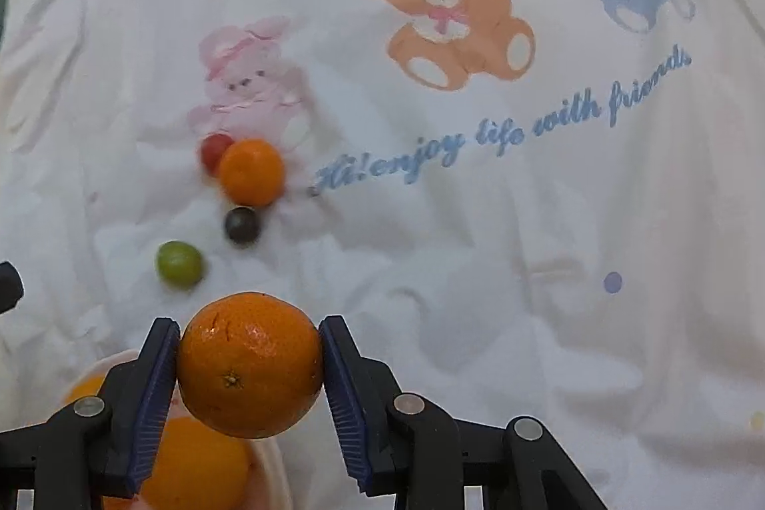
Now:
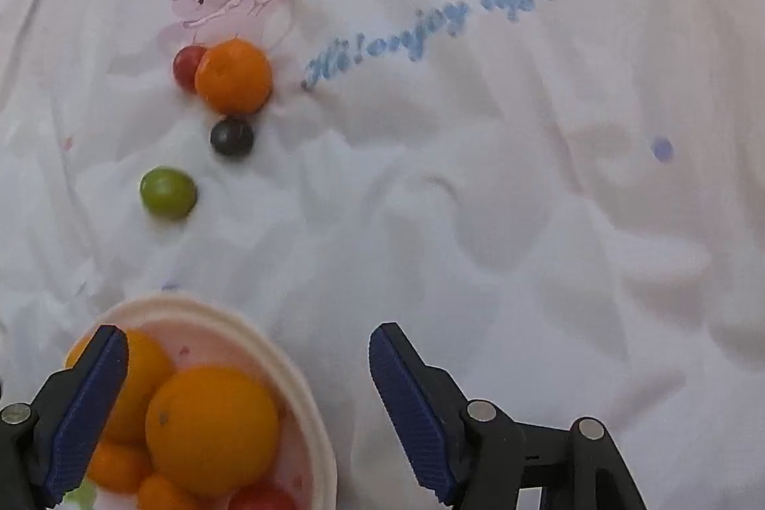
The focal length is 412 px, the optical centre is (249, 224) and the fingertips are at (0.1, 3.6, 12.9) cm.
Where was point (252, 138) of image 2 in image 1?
[260, 229]
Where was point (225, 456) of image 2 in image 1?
[201, 493]
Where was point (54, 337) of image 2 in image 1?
[58, 370]
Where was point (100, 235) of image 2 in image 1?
[113, 288]
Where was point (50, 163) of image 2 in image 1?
[73, 211]
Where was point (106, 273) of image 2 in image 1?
[114, 323]
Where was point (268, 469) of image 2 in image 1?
out of view
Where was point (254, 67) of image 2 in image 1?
[270, 170]
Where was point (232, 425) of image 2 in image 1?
[210, 469]
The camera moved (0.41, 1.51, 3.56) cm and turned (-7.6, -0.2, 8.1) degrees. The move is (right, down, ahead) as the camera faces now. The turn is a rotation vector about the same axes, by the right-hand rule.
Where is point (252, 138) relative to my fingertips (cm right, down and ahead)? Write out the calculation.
Match in image 1: (260, 229)
Lens distortion: small
Corrected for the turn = (260, 229) rotated by (7.6, 0.2, -8.1) degrees = (258, 173)
Shift in y = 173 - 138 = 35 px
Pixels from centre = 173 - 224 = -51 px
Depth = (focal length * move down - pixels from centre * move ahead) / shift = (412 * 1.51 - (-51) * 3.56) / 35 = (622.12 - (-181.56)) / 35 = 803.68 / 35 = 23.0 cm
Right of the camera = (x - centre x) * depth / focal length = (252 - 249) * 23.0 / 412 = 0.2 cm
Down from the camera = (y - centre y) * depth / focal length = (138 - 224) * 23.0 / 412 = -4.8 cm
From the fingertips = (right, down, depth) - fingertips = (0.2, -4.8, 23.0) - (0.1, 3.6, 12.9) = (0.1, -8.4, 10.1) cm
Would the fingertips close on that exact spot? no
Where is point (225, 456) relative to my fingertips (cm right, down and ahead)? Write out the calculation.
Match in image 1: (201, 493)
Lens distortion: too large to triangulate
Estimated depth: about 15.1 cm
Right of the camera: about -1.0 cm
Down from the camera: about 9.6 cm
From the fingertips = (right, down, depth) - fingertips = (-1.0, 9.6, 15.1) - (0.1, 3.6, 12.9) = (-1.1, 6.0, 2.2) cm
Would the fingertips close on that exact spot? no
